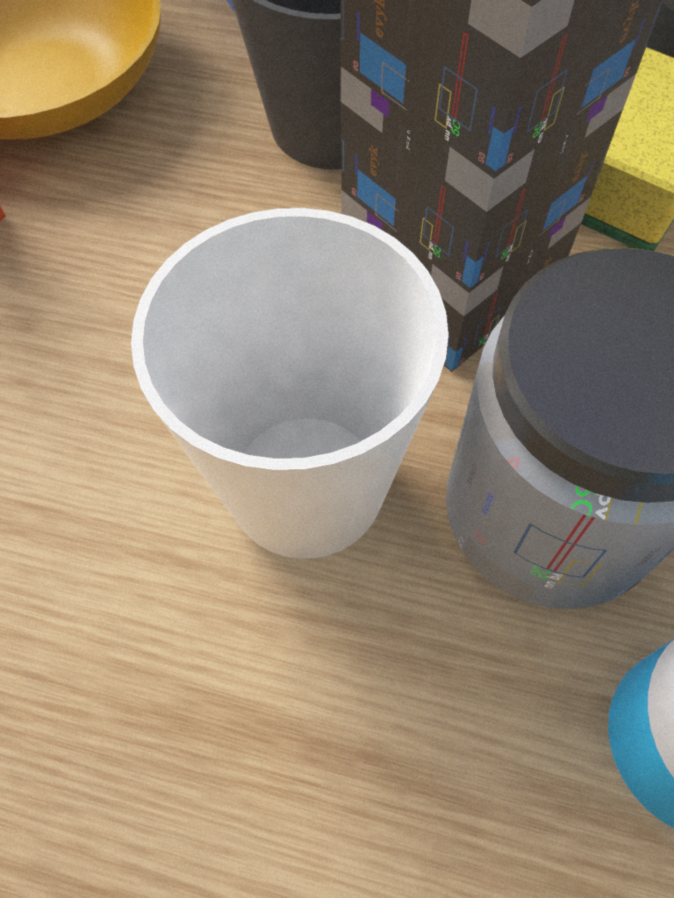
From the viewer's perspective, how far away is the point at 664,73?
1.167ft

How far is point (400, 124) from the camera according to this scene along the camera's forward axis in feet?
0.838

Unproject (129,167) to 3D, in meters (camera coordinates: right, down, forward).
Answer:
(-0.099, -0.135, 0.387)

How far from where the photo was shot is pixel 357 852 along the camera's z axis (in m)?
0.253

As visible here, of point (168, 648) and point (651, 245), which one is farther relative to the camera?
point (651, 245)

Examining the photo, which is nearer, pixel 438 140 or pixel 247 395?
pixel 438 140

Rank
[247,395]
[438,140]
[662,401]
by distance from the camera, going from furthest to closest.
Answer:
[247,395]
[438,140]
[662,401]

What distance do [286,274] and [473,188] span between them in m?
0.063

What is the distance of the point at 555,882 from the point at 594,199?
10.49 inches

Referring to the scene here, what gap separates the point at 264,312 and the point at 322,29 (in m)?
0.121

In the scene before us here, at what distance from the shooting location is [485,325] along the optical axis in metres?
0.322

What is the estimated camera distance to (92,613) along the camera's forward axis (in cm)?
28.9

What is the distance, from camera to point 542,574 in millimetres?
257

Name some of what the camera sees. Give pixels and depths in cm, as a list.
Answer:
- jar (572, 433): 20.0 cm

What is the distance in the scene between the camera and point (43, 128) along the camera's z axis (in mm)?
363

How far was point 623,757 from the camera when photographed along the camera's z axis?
25.6cm

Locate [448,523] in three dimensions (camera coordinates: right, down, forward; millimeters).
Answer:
(41, 28, 303)

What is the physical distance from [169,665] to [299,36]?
239 millimetres
